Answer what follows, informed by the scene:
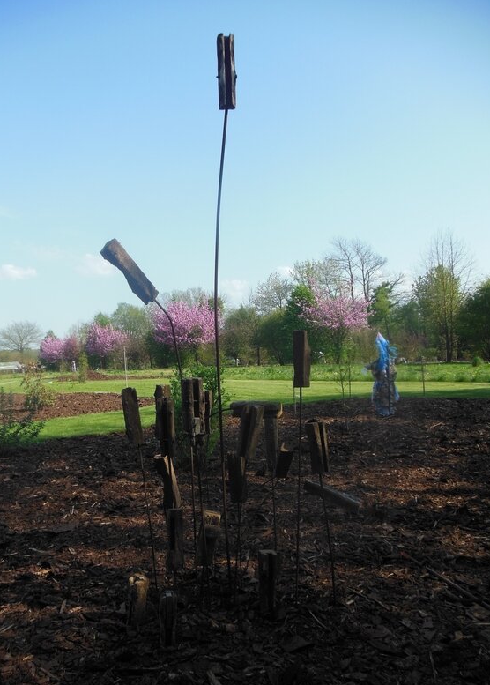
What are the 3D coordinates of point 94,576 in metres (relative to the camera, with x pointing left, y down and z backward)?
(0.77, 1.19, -2.52)

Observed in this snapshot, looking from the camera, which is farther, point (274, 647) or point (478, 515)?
point (478, 515)

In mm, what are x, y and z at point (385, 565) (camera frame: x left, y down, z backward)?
(-728, 1155, -2547)

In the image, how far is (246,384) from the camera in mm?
16199

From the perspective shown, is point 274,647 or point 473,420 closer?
point 274,647

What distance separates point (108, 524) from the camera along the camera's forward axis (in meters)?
3.31

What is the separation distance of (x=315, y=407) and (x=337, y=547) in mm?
6304

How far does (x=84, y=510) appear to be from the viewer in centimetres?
364

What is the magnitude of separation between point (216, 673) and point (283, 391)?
11664 millimetres

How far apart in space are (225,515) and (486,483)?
2.96 metres

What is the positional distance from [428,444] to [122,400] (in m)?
4.52

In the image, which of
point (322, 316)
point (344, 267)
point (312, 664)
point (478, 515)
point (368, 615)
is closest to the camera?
point (312, 664)

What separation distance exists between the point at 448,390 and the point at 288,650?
1209cm

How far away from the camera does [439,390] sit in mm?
12853

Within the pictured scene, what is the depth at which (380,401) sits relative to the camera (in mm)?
8309

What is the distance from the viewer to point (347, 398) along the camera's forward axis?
1085 cm

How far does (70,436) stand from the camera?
7079 millimetres

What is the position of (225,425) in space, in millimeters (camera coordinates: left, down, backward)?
(287, 1200, -7131)

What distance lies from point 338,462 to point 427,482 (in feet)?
3.22

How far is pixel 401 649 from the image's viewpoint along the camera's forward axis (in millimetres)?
1825

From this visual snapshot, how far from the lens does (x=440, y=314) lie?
25.0 metres

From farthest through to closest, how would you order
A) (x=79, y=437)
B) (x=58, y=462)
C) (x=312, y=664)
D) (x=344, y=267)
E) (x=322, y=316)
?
(x=344, y=267) → (x=322, y=316) → (x=79, y=437) → (x=58, y=462) → (x=312, y=664)

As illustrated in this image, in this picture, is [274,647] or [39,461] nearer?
[274,647]
